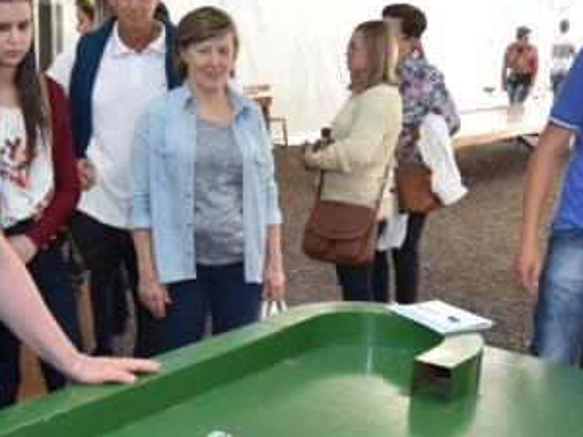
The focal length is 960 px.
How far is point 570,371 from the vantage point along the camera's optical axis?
2.41 m

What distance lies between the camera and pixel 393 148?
4377 millimetres

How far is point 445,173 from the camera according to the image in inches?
195

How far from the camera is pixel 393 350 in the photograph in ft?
8.39

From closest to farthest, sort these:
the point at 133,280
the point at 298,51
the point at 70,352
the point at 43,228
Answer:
the point at 70,352 → the point at 43,228 → the point at 133,280 → the point at 298,51

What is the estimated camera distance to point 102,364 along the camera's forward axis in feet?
6.53

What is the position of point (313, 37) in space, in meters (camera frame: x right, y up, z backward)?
(0.23, 2.05, -11.36)

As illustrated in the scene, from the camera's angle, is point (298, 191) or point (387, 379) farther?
point (298, 191)

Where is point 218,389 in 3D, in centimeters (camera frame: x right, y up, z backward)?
(-17, -40, -224)

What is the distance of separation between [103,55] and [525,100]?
11.0m

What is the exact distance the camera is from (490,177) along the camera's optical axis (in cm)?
1121

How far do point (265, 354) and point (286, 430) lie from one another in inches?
14.7

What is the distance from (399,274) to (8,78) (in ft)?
8.96

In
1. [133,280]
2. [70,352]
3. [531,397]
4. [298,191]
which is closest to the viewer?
[70,352]

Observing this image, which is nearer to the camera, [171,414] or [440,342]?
[171,414]

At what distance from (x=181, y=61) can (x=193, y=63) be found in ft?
0.61

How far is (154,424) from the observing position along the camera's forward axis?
202 cm

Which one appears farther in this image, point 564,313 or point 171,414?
point 564,313

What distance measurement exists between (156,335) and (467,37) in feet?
38.5

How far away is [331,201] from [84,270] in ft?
4.02

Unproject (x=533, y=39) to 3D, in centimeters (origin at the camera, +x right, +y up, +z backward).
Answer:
(374, 275, -1582)

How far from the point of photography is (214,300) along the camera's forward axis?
135 inches

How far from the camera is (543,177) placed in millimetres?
3317
